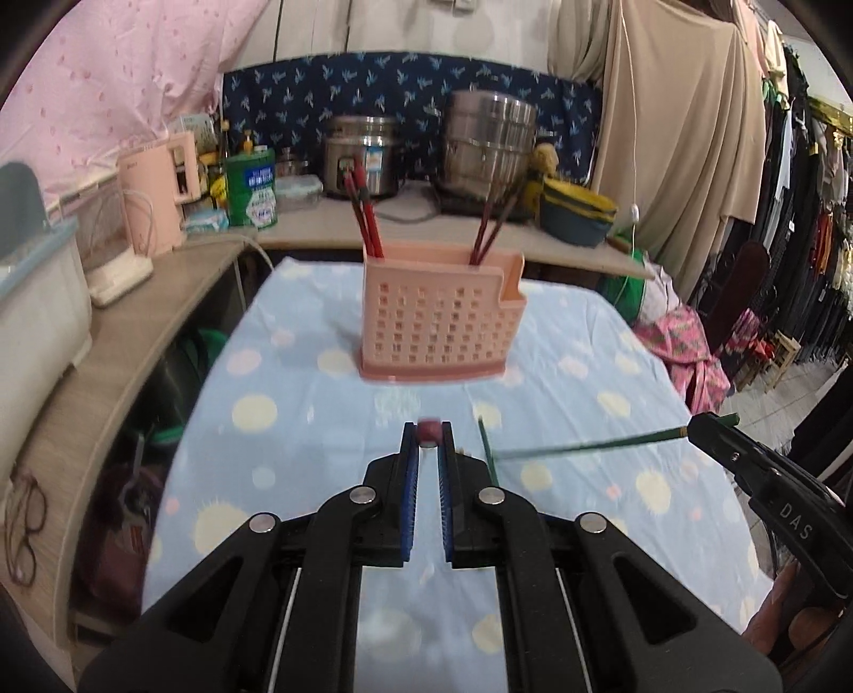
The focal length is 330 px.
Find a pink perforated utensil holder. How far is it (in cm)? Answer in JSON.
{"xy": [440, 319], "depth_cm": 33.5}
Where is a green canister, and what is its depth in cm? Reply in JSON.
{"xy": [250, 174], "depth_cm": 56.5}
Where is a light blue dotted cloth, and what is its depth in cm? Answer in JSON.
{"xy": [286, 429], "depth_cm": 30.3}
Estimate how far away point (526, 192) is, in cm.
97.1
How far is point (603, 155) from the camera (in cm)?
93.8
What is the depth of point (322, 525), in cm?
6.4
